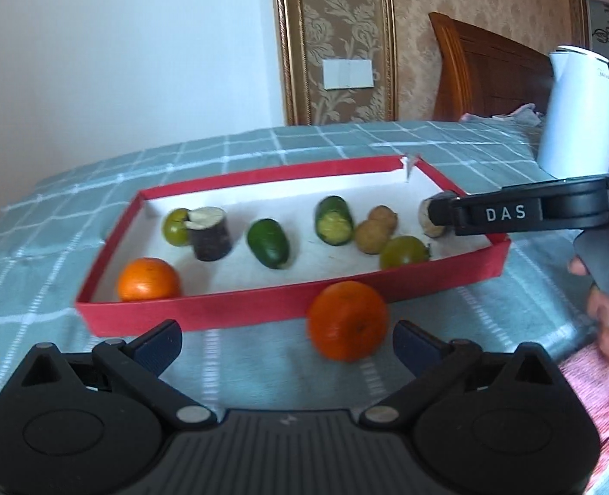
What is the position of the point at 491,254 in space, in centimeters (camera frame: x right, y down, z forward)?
(13.2, 0.5, 19.9)

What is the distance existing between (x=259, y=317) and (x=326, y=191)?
193mm

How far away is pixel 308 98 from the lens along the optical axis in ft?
2.658

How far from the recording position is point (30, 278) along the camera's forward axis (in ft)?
0.780

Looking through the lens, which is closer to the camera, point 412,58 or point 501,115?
point 412,58

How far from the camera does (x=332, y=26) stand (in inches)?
28.76

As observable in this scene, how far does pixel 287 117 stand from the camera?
80.6cm

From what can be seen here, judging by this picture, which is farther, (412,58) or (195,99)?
(412,58)

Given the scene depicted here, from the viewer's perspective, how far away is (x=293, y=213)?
0.308 m

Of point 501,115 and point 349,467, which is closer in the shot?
point 349,467

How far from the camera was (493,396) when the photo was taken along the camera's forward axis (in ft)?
0.197

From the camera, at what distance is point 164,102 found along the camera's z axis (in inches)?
28.52

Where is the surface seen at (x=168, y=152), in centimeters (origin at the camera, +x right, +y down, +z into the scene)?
(-25.5, -17.9, 54.8)

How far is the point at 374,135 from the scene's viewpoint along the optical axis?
0.557 metres

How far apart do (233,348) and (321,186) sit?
21.3 centimetres

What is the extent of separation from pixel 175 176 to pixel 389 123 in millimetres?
446

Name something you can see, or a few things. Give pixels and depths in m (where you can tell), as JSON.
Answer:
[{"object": "white kettle", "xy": [577, 114]}, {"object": "red tray", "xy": [254, 306], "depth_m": 0.182}, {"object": "pink patterned cloth", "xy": [598, 398]}]

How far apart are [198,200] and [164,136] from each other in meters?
0.573
